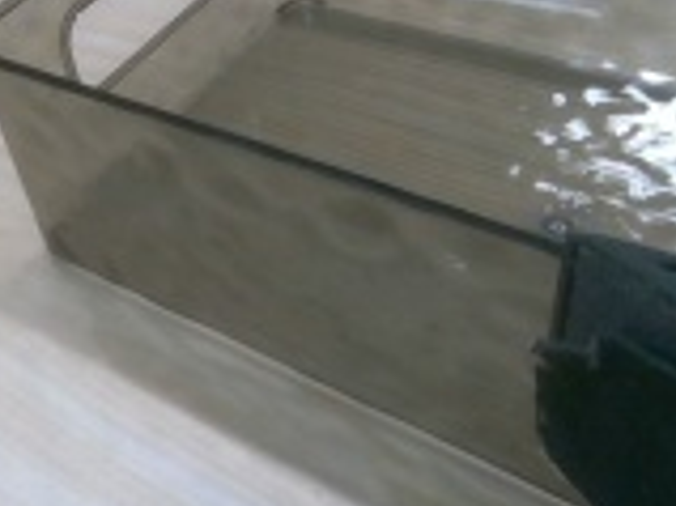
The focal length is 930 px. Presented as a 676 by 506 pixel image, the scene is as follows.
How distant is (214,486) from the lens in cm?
21.9

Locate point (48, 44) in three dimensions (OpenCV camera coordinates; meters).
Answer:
(-0.080, -0.059, 0.247)

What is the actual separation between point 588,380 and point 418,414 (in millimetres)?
127

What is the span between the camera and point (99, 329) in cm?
25.2

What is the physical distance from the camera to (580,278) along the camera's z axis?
0.329 feet

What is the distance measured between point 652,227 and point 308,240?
0.389ft

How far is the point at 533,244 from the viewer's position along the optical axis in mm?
163

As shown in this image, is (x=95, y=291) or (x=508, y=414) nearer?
(x=508, y=414)

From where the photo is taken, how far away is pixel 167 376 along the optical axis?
24.1 cm

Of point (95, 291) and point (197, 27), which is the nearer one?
point (95, 291)

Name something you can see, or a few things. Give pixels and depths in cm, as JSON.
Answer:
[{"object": "bin", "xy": [235, 197], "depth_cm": 19.8}]

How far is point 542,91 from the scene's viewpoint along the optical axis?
314mm

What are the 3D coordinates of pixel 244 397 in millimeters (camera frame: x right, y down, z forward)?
(-24, 37, 236)

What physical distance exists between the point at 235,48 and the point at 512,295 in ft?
0.626

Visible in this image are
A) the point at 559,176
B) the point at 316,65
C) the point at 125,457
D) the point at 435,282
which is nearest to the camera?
the point at 435,282

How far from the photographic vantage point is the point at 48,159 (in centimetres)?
23.1

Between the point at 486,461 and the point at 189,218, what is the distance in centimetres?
8.6

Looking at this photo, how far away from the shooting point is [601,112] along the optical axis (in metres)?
0.307
